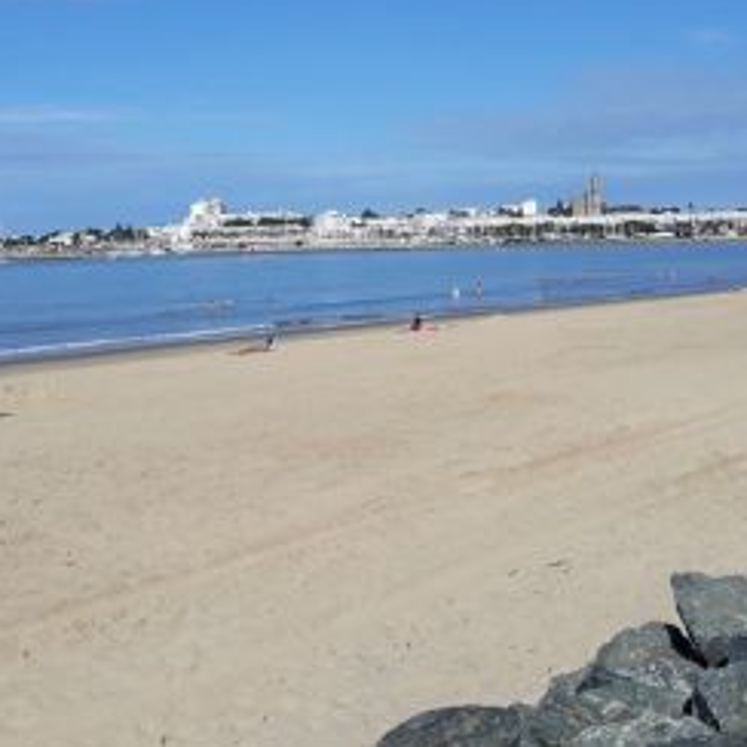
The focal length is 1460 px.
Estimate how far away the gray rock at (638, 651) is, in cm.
533.6
